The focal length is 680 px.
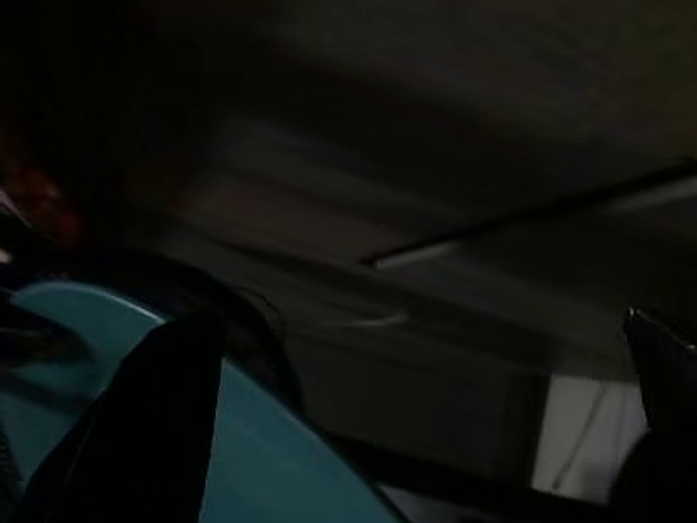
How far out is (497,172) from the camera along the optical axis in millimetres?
227

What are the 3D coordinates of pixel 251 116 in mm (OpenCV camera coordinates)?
(-33, -49, 229)

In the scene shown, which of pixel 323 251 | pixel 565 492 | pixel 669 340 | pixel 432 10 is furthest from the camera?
pixel 565 492

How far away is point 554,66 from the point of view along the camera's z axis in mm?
157

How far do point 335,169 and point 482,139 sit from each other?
0.244 ft

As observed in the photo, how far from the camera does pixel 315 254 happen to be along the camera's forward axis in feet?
1.352

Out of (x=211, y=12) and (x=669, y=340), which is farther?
(x=211, y=12)

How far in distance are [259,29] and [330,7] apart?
0.082ft

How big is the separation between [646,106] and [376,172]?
4.35 inches

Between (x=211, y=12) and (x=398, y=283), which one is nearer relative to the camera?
(x=211, y=12)

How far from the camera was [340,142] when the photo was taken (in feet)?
0.765

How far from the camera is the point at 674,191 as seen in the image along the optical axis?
20.9 cm

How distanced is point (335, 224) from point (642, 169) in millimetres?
171

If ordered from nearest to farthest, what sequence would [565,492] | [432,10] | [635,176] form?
[432,10] < [635,176] < [565,492]

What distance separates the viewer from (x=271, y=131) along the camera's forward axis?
238 millimetres

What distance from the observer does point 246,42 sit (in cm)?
18.1

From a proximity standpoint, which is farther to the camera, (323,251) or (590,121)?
(323,251)

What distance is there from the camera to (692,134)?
0.568 feet

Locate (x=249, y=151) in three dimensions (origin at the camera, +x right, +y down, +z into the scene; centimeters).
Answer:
(-3.9, -4.3, 26.5)

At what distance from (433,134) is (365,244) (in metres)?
0.158

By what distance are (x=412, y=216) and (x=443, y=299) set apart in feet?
0.599

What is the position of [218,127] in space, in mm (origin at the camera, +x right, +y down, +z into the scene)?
(-47, -49, 245)

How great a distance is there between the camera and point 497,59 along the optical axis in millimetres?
160
